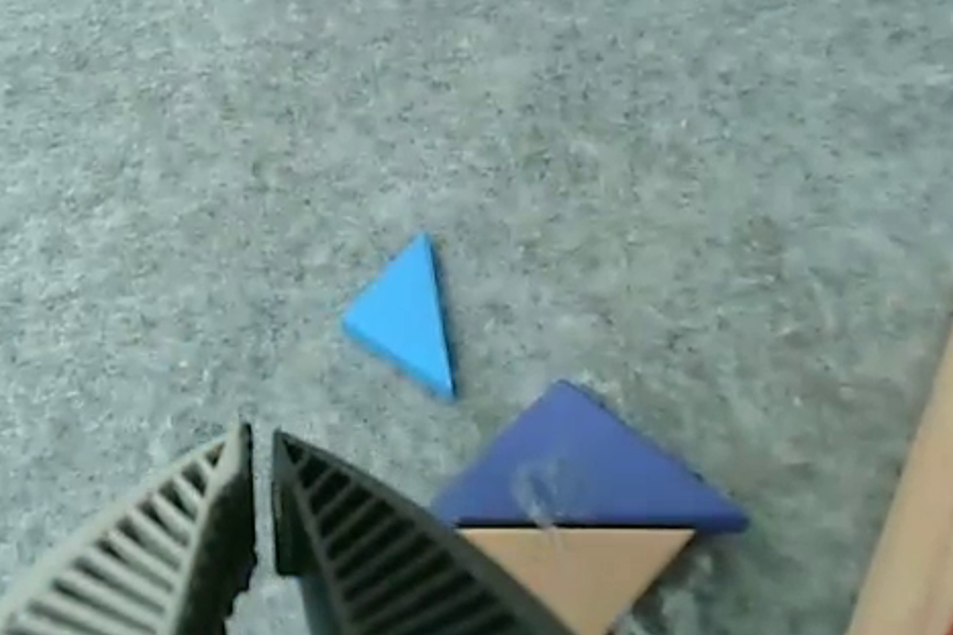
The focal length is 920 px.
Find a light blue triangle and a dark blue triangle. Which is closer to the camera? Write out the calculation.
Light blue triangle: pixel (405, 321), depth ≈ 22.5 cm
Dark blue triangle: pixel (582, 466), depth ≈ 19.1 cm
Comparison: 19.1 < 22.5
Answer: dark blue triangle
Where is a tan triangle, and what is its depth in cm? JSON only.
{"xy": [582, 570], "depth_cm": 17.8}
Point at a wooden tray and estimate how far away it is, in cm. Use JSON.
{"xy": [905, 623], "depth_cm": 16.6}
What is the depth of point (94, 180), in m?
0.279
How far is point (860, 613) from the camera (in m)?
0.170
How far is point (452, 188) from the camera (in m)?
0.255
